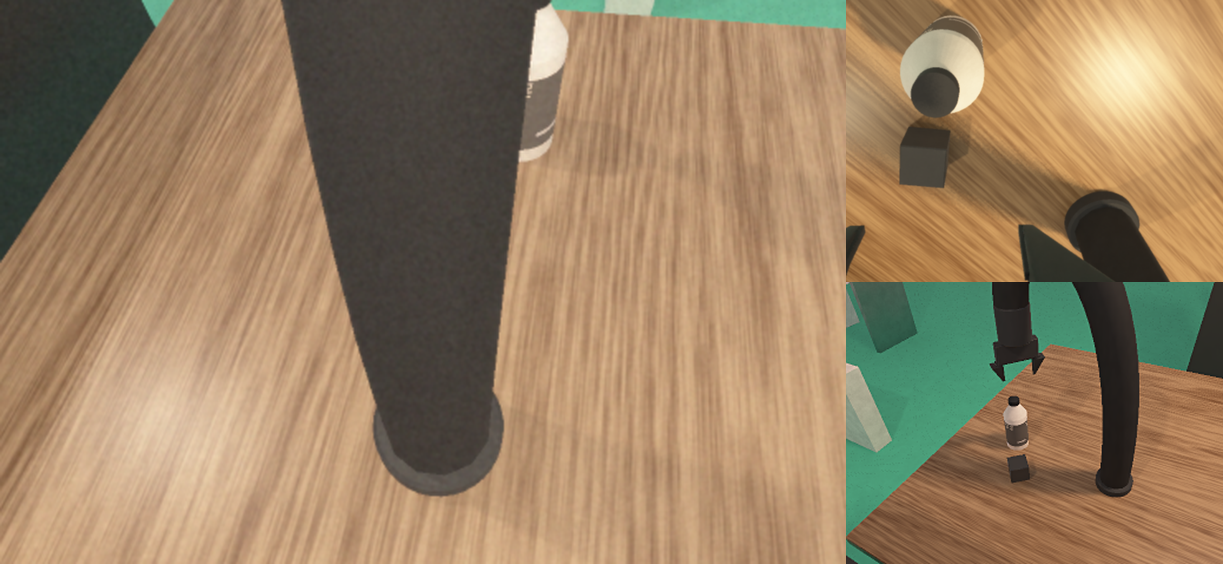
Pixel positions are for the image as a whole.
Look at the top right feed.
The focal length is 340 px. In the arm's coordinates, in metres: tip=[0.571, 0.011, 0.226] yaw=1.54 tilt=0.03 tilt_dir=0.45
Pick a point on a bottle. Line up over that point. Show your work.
Bottle: pixel (945, 67)
Going straight down, the gripper lands at: (963, 78)
Offset right in the image ≈ -0.005 m
Offset up in the image ≈ 0.047 m
Image right, in the arm's axes = (cos(yaw), sin(yaw)) = (cos(1.54), sin(1.54)) = (0.031, 1.000)
Image up, in the arm's axes = (-sin(yaw), cos(yaw)) = (-1.000, 0.031)
Move = offset right · image right + offset up · image up = -0.005 · (0.031, 1.000) + 0.047 · (-1.000, 0.031) = (-0.047, -0.004) m
Target = tip + move = (0.571, 0.011) + (-0.047, -0.004) = (0.524, 0.007) m
Length of the move = √((-0.047)² + (-0.004)²) = 0.047 m
Lined up to begin with (within 0.02 m)? 0.047 ≥ 0.02, so no
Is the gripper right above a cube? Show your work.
Cube: pixel (924, 157)
Going straight down, the gripper lands at: (963, 78)
Offset right in the image ≈ -0.040 m
Offset up in the image ≈ -0.070 m
Image right, in the arm's axes = (cos(yaw), sin(yaw)) = (cos(1.54), sin(1.54)) = (0.031, 1.000)
Image up, in the arm's axes = (-sin(yaw), cos(yaw)) = (-1.000, 0.031)
Move = offset right · image right + offset up · image up = -0.040 · (0.031, 1.000) + (-0.070) · (-1.000, 0.031) = (0.069, -0.042) m
Target = tip + move = (0.571, 0.011) + (0.069, -0.042) = (0.640, -0.031) m
Length of the move = √(0.069² + (-0.042)²) = 0.081 m
Lined up (within 0.02 m)? 0.081 ≥ 0.02, so no
